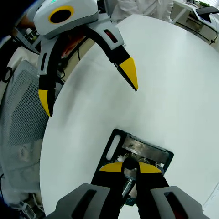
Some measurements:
Is the dark stopper at (130, 162) at a shallower depth than the spot at pixel (124, 104)? Answer yes or no. Yes.
I want to know how far the spot at pixel (161, 97) is from the camera. [m] Round it. 0.18 meters.
Which is farther from the spot the photo was taken from, the spot at pixel (88, 147) or the spot at pixel (123, 66)? The spot at pixel (88, 147).
